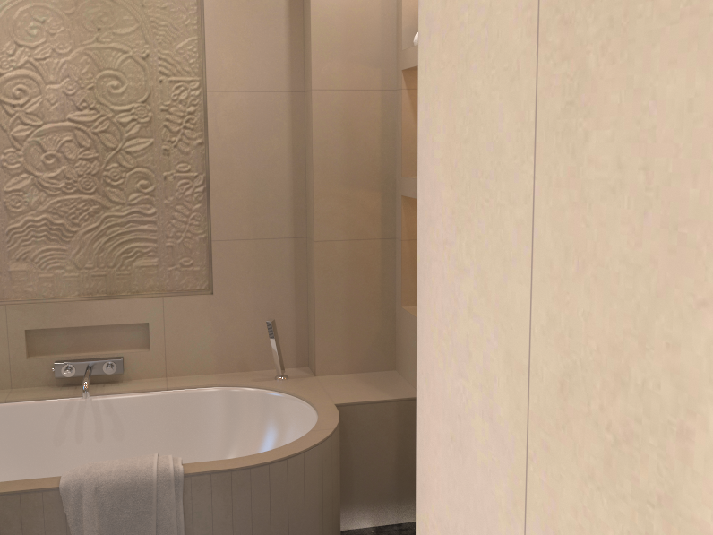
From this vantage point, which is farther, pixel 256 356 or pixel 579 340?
pixel 256 356

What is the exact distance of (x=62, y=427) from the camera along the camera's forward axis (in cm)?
323

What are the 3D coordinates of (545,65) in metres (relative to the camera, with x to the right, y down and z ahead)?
(0.10, -0.11, 0.42)

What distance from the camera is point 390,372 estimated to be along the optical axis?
356 cm

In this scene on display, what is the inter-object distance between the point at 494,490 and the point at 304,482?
7.49 ft

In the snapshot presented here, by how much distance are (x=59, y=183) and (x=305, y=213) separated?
3.45 feet

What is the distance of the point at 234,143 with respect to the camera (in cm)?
341

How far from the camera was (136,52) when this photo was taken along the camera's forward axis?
3.28 metres

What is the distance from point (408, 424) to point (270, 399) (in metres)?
0.58

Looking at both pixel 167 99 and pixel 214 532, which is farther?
pixel 167 99

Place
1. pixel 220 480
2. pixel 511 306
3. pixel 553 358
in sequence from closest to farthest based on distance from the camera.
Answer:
1. pixel 553 358
2. pixel 511 306
3. pixel 220 480

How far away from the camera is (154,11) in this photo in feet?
10.7

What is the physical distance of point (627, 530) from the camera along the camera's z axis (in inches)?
14.5

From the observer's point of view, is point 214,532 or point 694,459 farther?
point 214,532

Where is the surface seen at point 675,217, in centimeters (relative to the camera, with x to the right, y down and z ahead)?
(13, -2, 32)

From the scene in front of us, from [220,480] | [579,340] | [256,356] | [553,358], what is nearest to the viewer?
[579,340]

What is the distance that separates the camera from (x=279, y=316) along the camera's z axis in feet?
11.7

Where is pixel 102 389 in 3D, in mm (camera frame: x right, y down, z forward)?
(-1070, 513, 3334)

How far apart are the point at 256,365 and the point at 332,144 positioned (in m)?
1.05

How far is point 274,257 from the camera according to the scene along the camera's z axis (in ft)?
11.6

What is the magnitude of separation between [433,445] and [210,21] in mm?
3002

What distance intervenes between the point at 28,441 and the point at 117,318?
60 centimetres

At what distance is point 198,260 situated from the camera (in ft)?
11.4
